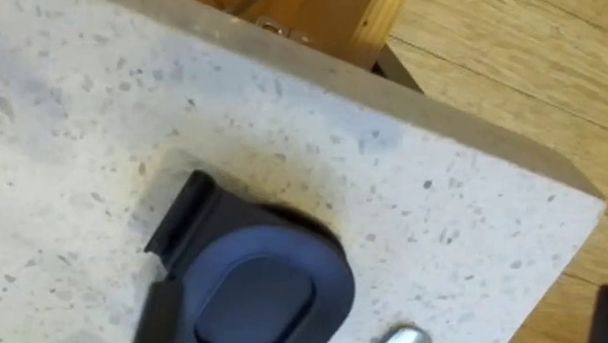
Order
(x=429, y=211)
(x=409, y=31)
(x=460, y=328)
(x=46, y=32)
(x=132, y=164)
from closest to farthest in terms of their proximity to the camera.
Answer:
(x=46, y=32) → (x=132, y=164) → (x=429, y=211) → (x=460, y=328) → (x=409, y=31)

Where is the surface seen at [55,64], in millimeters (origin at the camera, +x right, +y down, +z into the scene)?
(-64, -28, 192)

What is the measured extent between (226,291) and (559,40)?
3.660ft

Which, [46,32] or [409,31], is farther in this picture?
[409,31]

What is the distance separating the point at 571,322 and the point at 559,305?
0.188 ft

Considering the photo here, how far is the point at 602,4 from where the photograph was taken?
1.21 meters

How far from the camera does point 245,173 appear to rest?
0.21 metres

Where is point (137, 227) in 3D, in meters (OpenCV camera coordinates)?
(-0.049, 0.016, 0.218)

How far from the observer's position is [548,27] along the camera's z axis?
121.4cm

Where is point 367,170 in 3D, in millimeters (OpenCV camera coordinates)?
(18, 0, 221)

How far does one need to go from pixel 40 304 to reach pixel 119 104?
72 mm

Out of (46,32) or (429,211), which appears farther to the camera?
(429,211)

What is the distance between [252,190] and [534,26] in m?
1.08

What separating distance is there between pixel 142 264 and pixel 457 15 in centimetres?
103.1

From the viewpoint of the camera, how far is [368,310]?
0.24 meters

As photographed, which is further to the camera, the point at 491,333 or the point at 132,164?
the point at 491,333

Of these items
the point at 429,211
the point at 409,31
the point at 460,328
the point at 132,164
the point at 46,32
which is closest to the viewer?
the point at 46,32

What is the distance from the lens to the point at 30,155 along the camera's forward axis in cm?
20.2

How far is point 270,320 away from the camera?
227 mm

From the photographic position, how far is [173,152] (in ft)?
0.69

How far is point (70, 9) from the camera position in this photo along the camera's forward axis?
186mm

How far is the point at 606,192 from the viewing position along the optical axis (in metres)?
1.38

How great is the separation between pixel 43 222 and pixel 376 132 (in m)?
0.10
